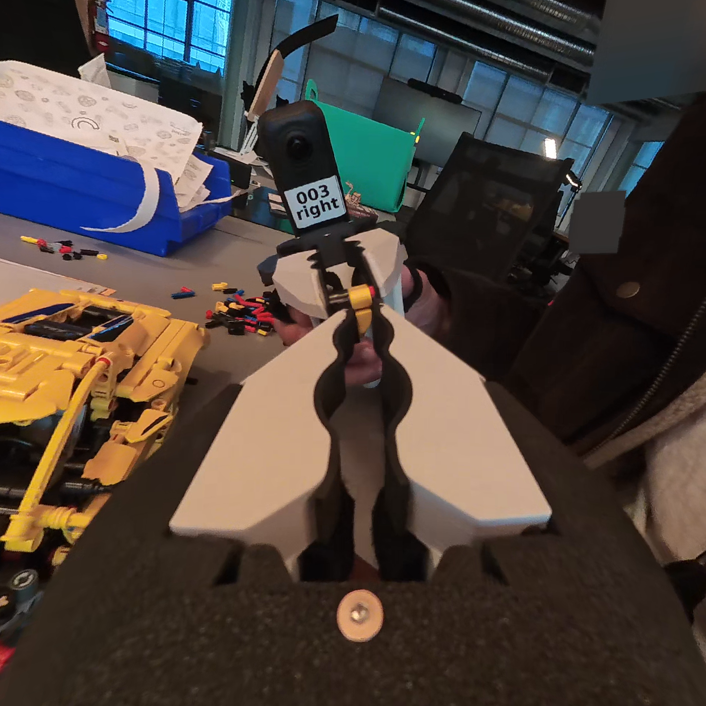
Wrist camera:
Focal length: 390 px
**What depth does the camera see the white label at 318,203 at?
A: 285 mm
B: 622 mm**
A: 285 mm

**What depth does the camera see the point at 38,308 at?
A: 929 mm
B: 243 mm
C: 475 mm
D: 124 mm**
B: 243 mm

**What depth does the camera see the point at 430,362 at?
A: 102 mm
B: 47 mm
C: 21 mm
D: 10 mm**
A: 102 mm

**What depth does the camera see the point at 445,243 at?
A: 1262 mm
B: 2545 mm**
A: 1262 mm

**What depth does the camera see the point at 151,394 at?
A: 391 mm
B: 210 mm**
B: 210 mm

